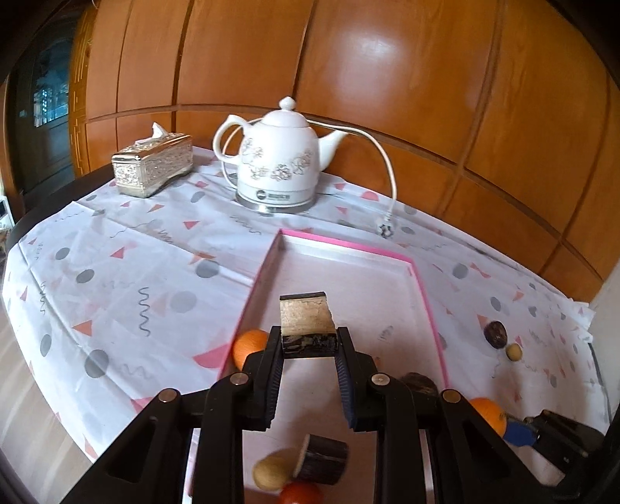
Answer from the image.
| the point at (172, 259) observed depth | 26.6 centimetres |
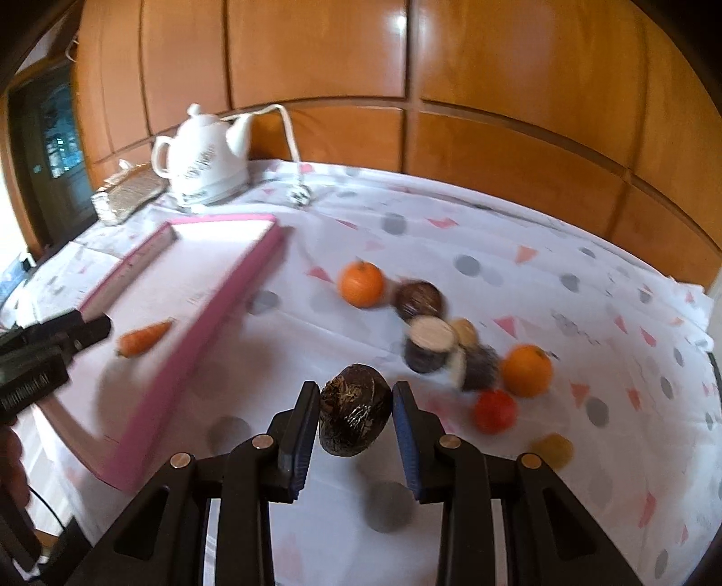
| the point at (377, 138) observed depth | 39.4 centimetres |
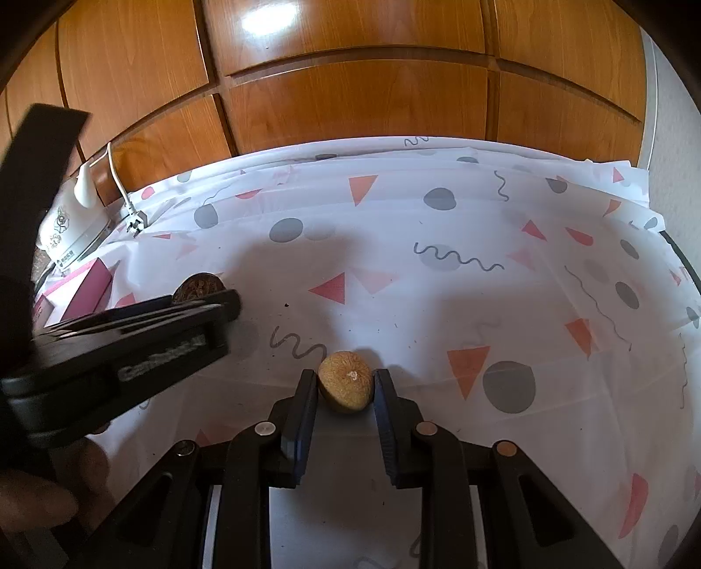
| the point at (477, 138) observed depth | 29.5 centimetres |
